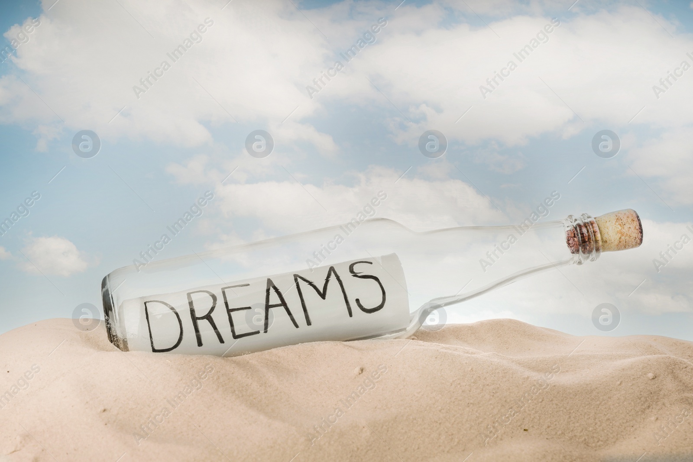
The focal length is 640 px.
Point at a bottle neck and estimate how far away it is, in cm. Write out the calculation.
Position in the image: (582, 238)
Edge pixels: (577, 217), (587, 260)
Size in pixels = √((587 - 577)² + (260 - 217)²) = 44 px
Real size ≈ 2.7 cm
Distance = focal length · real size / size in pixels = 640 · 2.7 / 44 = 39.3 cm
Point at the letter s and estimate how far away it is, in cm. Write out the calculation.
Position in the image: (367, 277)
Edge pixels: (357, 261), (376, 310)
Size in pixels = √((376 - 357)² + (310 - 261)²) = 53 px
Real size ≈ 3.1 cm
Distance = focal length · real size / size in pixels = 640 · 3.1 / 53 = 37.4 cm
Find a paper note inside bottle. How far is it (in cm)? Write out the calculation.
Position in the image: (273, 309)
Edge pixels: (126, 332), (407, 293)
Size in pixels = √((407 - 126)² + (332 - 293)²) = 284 px
Real size ≈ 16.3 cm
Distance = focal length · real size / size in pixels = 640 · 16.3 / 284 = 36.7 cm
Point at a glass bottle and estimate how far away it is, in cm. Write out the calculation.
Position in the image: (339, 280)
Edge pixels: (106, 318), (638, 235)
Size in pixels = √((638 - 106)² + (318 - 235)²) = 538 px
Real size ≈ 32.1 cm
Distance = focal length · real size / size in pixels = 640 · 32.1 / 538 = 38.2 cm
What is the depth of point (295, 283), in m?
0.37
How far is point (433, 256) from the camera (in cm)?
41.1
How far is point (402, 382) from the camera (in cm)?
30.9
